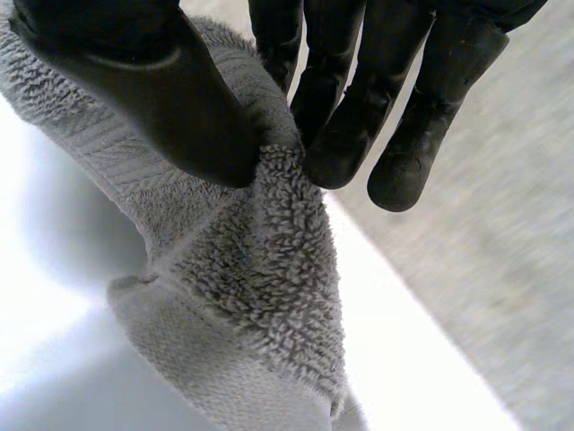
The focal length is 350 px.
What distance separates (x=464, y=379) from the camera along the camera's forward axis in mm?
537

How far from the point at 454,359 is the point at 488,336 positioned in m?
0.067

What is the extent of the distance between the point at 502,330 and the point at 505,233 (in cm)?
15.5

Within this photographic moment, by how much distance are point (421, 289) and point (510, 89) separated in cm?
34.5

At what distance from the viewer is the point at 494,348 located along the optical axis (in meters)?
0.558

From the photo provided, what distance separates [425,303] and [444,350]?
8.2 centimetres

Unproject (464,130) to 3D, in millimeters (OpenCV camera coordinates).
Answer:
(289, -131, 564)

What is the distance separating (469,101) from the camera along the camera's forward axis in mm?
556

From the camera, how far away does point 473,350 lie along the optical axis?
1.881 feet

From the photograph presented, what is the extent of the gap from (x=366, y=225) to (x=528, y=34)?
37.9cm

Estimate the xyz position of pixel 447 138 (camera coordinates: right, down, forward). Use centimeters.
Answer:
(26.9, -12.1, 57.7)

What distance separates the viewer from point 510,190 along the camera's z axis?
1.759 ft

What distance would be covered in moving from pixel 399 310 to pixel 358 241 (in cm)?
13.3

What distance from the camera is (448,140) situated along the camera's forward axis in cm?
57.6

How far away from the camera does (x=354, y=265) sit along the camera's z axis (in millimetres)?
569

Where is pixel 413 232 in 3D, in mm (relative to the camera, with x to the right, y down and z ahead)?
(226, 34, 612)

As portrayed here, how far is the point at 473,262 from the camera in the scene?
0.567 m

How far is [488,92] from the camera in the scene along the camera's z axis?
1.782ft
